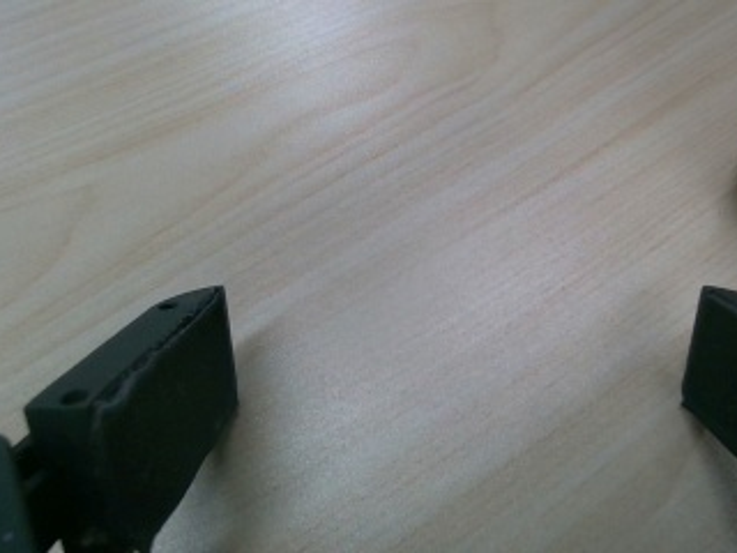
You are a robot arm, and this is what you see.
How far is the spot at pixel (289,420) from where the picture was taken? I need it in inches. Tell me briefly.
Approximately 4.6in.
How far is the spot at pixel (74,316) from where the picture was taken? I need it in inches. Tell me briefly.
Approximately 5.2in.
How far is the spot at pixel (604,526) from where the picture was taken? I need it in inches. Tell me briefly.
Approximately 4.1in.
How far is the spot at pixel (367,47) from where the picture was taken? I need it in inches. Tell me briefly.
Approximately 6.7in.
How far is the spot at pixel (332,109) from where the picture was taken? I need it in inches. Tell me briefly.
Approximately 6.2in.
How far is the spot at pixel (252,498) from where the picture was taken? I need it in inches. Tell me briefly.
Approximately 4.4in.
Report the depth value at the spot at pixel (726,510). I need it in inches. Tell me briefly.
Approximately 4.1in.
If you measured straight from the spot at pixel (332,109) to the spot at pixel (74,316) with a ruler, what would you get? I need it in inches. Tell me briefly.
Around 3.6in.
